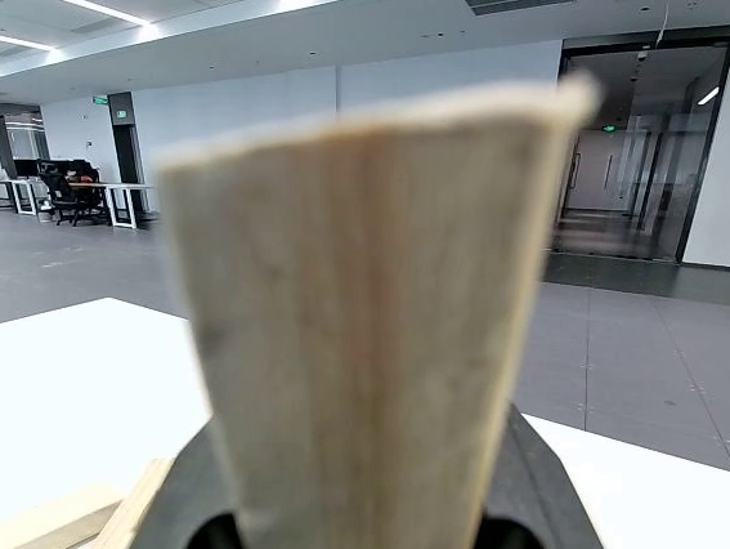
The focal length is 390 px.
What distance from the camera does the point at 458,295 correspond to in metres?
0.05

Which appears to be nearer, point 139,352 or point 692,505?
point 692,505

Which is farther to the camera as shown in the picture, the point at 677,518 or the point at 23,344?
the point at 23,344

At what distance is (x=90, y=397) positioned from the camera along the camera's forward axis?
41.3cm

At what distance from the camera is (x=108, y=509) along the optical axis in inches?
10.45

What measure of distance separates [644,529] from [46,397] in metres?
0.56

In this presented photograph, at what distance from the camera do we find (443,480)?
0.06 m

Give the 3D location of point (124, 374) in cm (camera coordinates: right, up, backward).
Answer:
(-28.6, -11.9, -46.2)

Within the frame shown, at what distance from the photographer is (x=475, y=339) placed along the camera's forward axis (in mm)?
53

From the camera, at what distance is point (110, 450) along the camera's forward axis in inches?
13.05

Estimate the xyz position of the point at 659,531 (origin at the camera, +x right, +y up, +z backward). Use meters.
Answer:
(0.210, -0.182, -0.257)

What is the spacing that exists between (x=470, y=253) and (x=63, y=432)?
17.63 inches

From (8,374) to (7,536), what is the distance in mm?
292

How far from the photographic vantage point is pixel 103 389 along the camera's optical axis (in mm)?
429

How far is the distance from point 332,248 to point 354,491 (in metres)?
0.04

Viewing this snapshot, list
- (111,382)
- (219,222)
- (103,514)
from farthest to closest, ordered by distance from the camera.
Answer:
(111,382) → (103,514) → (219,222)

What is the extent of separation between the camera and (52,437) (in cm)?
34.7

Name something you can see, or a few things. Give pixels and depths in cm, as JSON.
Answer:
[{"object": "held leg", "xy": [361, 338], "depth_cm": 5.2}]
